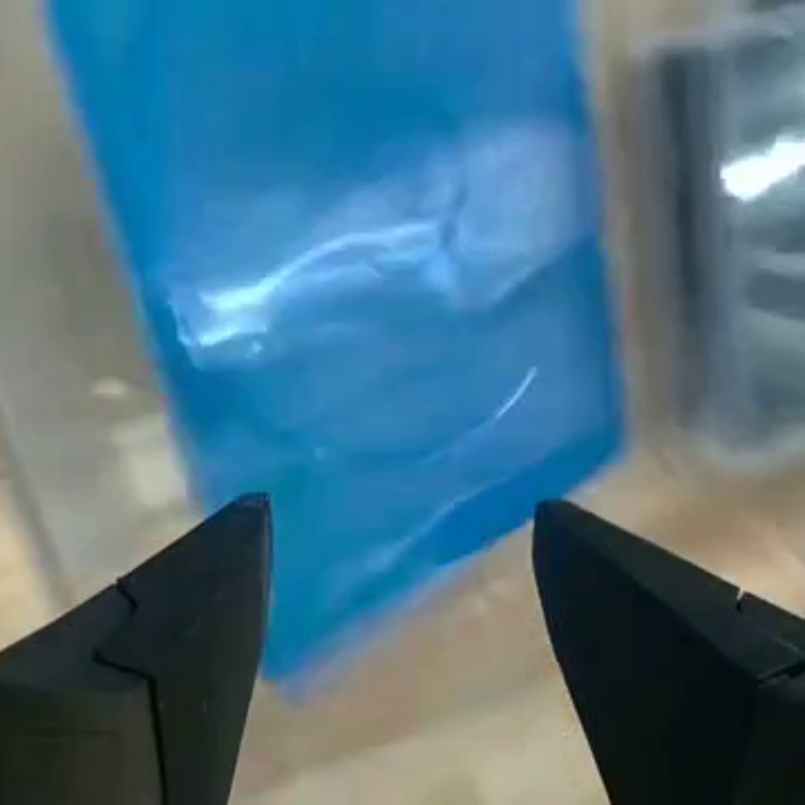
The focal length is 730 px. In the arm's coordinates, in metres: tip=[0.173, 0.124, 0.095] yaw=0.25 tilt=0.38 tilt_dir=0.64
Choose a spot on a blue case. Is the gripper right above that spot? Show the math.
Blue case: pixel (370, 336)
Where the gripper would land: (269, 413)
Error right in the picture ≈ 0.028 m
Error up in the picture ≈ 0.020 m
Picture right, in the arm's axes = (cos(yaw), sin(yaw)) = (cos(0.25), sin(0.25)) = (0.969, 0.247)
Picture up, in the arm's axes = (-sin(yaw), cos(yaw)) = (-0.247, 0.969)
Move = error right × picture right + error up × picture up = 0.028 × (0.969, 0.247) + 0.020 × (-0.247, 0.969) = (0.022, 0.026) m
Target = tip + move = (0.173, 0.124) + (0.022, 0.026) = (0.195, 0.150) m
Distance to move = √(0.022² + 0.026²) = 0.034 m
Lined up (within 0.02 m)? 0.034 ≥ 0.02, so no
